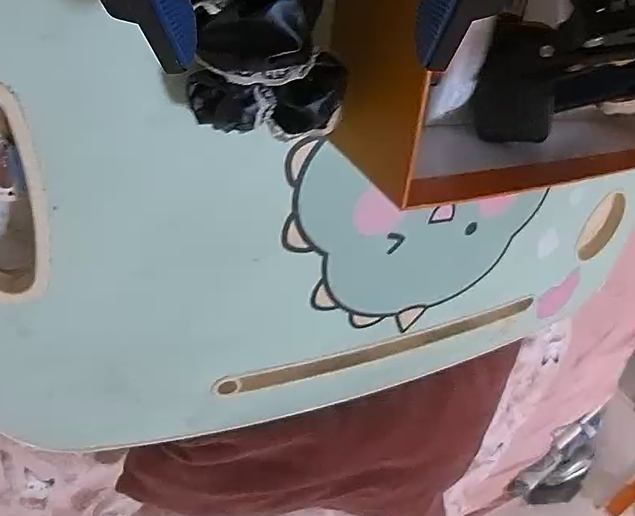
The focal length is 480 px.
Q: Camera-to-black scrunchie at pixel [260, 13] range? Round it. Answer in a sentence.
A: Its depth is about 5 in.
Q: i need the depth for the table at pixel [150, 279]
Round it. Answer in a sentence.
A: I'd estimate 9 in.
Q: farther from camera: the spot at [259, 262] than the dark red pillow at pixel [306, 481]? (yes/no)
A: No
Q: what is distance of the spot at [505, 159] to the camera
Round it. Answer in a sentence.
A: The depth is 7 in.
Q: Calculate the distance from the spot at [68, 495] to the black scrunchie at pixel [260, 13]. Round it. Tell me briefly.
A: Straight line: 23 in.
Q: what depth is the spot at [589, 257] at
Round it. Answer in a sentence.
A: I'd say 16 in.
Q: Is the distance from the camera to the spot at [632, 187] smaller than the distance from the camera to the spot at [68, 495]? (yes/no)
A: Yes
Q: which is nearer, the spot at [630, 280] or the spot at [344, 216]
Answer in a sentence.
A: The spot at [344, 216] is nearer.
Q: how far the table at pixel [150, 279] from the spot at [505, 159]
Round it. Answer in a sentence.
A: The distance is about 7 in.
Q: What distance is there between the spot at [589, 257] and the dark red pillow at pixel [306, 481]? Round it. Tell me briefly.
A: Approximately 13 in.
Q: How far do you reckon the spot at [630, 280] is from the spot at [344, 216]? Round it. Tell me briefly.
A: About 36 in, straight-line.
